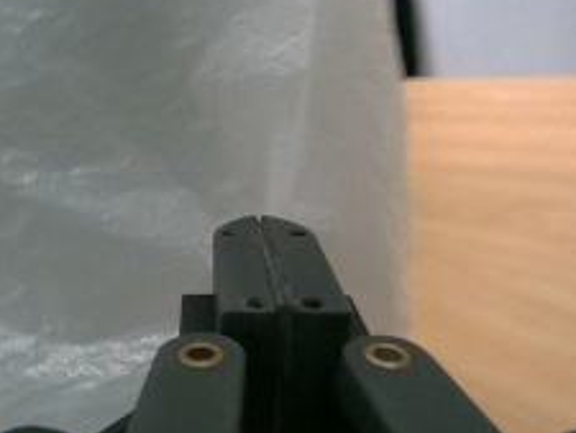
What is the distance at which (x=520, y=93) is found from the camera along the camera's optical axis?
0.48 metres

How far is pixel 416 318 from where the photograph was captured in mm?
282

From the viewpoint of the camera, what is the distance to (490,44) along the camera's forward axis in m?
1.82

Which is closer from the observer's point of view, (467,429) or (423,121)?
(467,429)

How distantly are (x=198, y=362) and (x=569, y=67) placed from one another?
1913 mm

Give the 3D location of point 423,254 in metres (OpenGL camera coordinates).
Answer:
(0.074, -0.022, -0.325)

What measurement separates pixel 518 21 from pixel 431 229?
1619 mm

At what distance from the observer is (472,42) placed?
6.046 ft

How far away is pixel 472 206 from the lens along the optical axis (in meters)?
0.36

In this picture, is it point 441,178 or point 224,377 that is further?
point 441,178

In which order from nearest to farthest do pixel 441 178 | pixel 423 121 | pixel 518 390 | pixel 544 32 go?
pixel 518 390 → pixel 441 178 → pixel 423 121 → pixel 544 32

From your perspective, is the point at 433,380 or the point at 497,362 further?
the point at 497,362

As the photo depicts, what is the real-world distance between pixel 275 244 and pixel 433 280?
211 millimetres

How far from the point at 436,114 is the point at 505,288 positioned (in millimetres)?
235

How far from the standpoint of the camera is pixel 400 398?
0.212 ft

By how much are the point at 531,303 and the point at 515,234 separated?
0.06m

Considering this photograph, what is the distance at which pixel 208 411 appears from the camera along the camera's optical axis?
6.0cm

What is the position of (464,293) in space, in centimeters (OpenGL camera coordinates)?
(8.6, -3.9, -29.1)

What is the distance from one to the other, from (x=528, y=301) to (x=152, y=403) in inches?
9.91

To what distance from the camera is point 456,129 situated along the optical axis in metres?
0.45

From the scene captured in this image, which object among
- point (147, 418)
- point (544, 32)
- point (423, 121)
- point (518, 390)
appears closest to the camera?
point (147, 418)

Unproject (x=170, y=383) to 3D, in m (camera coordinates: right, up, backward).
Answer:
(-0.014, -0.020, -0.064)

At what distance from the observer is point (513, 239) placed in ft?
1.05
